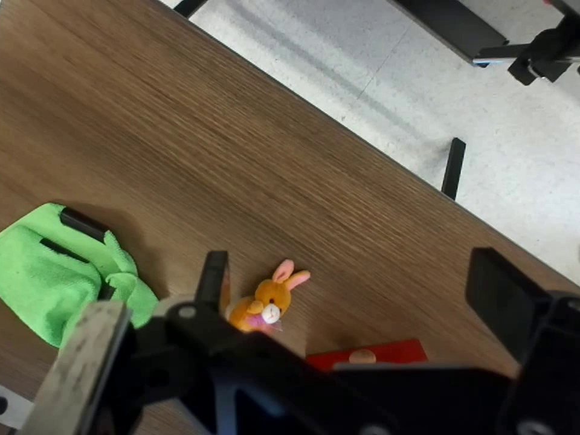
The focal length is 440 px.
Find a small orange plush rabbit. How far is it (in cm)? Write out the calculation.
Position in the image: (258, 312)
Endpoints: (258, 285), (283, 312)
Size in pixels = sqrt((283 - 258)**2 + (312 - 285)**2) = 37 px
True size ~ 3.8 cm
Distance = focal length * true size / size in pixels = 440 * 3.8 / 37 = 45.2 cm
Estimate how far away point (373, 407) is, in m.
0.07
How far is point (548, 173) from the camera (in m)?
1.13
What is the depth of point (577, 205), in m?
1.15
